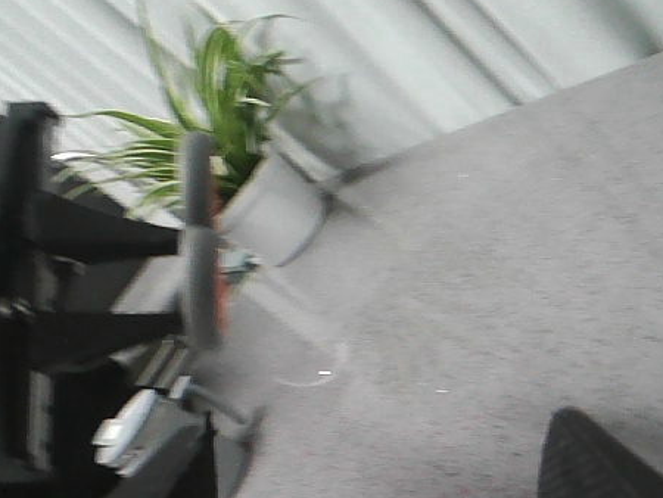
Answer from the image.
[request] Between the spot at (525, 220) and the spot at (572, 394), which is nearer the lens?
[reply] The spot at (572, 394).
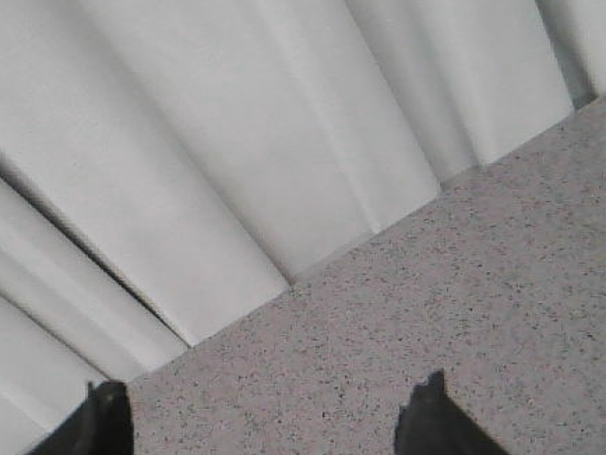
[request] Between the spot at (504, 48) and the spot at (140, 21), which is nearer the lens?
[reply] The spot at (140, 21).
